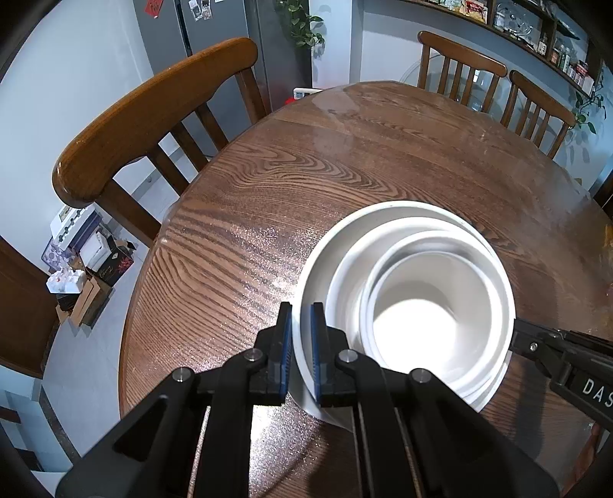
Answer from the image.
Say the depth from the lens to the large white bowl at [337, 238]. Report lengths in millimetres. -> 126 mm
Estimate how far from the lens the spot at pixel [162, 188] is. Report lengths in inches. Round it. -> 53 in
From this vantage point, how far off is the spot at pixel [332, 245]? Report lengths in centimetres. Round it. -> 12 cm
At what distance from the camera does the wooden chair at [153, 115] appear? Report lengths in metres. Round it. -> 0.24 m
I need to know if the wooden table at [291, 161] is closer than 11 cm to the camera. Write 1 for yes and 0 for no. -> 0
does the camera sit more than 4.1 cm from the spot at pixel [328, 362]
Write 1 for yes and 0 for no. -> 1
